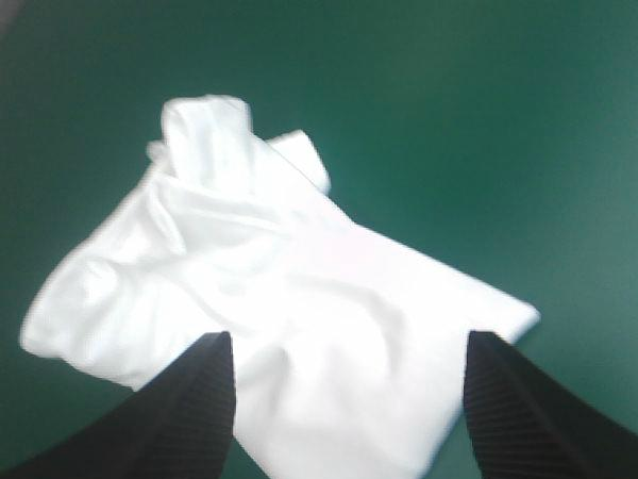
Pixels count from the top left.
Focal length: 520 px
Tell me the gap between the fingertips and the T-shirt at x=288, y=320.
202 millimeters from the fingertips.
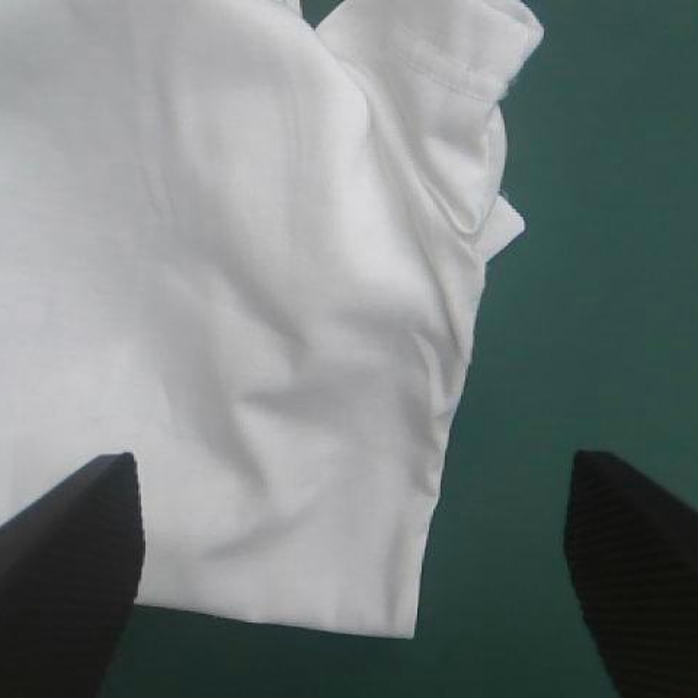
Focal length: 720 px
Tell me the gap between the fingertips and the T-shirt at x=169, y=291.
162 millimeters from the fingertips.
